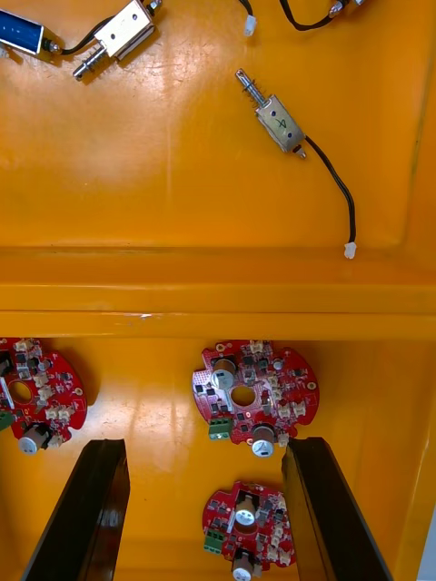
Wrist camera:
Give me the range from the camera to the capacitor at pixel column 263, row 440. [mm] About 253 mm
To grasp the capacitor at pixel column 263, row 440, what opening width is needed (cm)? About 1.5 cm
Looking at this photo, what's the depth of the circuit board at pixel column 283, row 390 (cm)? About 25.4 cm
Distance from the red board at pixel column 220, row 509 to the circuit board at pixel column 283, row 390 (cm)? About 13.2 cm
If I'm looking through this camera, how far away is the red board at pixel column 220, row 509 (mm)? About 299 mm
